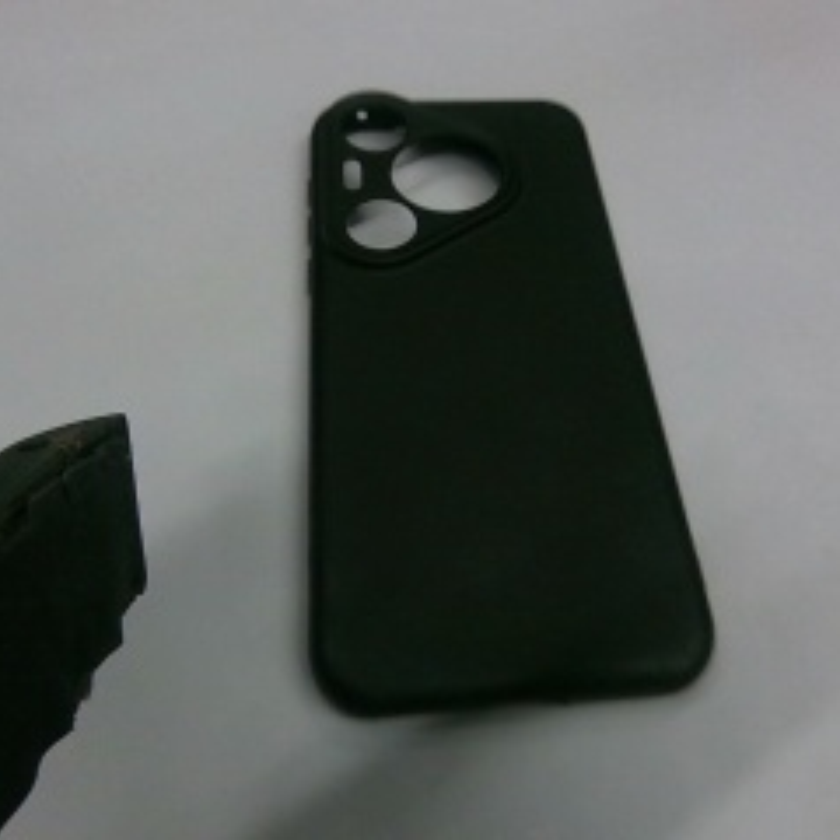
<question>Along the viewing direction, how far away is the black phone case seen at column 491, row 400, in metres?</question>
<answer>0.170 metres</answer>
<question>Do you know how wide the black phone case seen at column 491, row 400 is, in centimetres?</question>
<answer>7.8 centimetres</answer>
